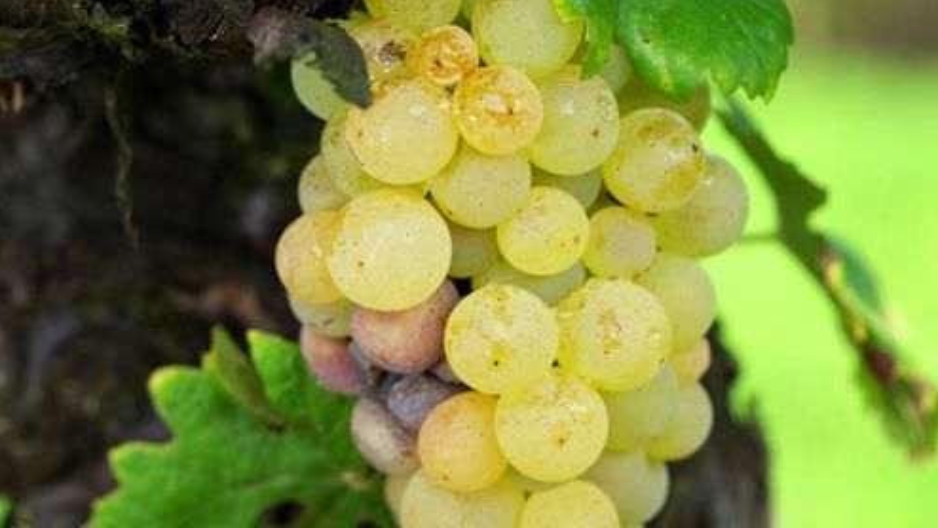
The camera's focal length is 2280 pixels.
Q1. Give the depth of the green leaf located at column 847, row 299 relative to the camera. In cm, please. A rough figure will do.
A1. Depth: 34 centimetres.

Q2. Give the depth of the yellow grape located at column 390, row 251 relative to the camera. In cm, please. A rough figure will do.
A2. Depth: 26 centimetres.

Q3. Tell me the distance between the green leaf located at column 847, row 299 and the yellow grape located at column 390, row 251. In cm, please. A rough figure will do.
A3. Roughly 11 centimetres in a straight line.

